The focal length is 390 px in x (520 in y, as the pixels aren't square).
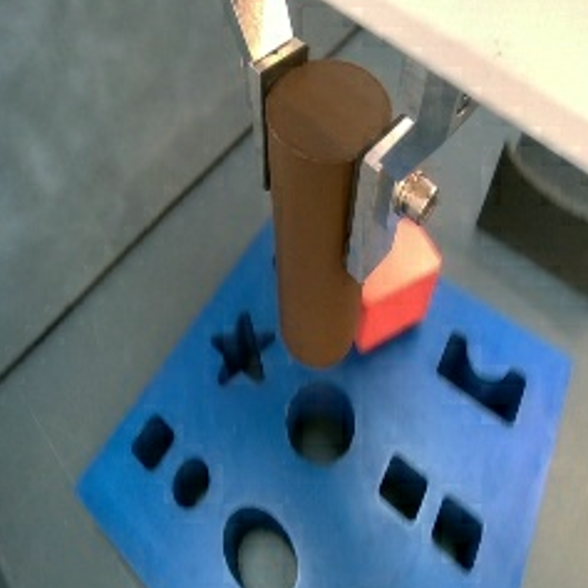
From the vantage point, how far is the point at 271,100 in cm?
12.4

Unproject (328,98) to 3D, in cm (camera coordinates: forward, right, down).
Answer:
(12.5, 1.1, -4.7)

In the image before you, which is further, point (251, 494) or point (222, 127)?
point (222, 127)

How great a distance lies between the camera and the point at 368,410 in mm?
245

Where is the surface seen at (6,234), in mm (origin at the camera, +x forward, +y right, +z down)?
(322, -240, -37)

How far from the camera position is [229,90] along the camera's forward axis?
16.96 inches

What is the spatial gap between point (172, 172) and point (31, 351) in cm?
17.9

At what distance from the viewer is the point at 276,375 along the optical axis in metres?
0.259

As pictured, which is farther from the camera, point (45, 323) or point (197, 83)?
point (197, 83)

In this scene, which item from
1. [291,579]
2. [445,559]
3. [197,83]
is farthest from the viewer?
[197,83]

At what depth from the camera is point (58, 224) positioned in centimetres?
34.3

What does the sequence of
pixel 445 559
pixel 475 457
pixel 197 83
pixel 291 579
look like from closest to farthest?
pixel 445 559 → pixel 475 457 → pixel 291 579 → pixel 197 83

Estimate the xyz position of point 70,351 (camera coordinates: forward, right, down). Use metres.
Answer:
(0.334, -0.193, 0.037)

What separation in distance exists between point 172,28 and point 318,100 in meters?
0.341

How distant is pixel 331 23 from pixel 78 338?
1.360ft

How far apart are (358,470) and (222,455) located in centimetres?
8.2

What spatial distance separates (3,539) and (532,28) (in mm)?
356

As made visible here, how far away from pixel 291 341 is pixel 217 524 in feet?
0.336

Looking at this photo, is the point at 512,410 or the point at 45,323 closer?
the point at 512,410

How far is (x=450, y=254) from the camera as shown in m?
0.359

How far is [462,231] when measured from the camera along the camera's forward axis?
1.216ft

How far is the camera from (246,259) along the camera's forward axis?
304 mm

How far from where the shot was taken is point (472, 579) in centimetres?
20.2
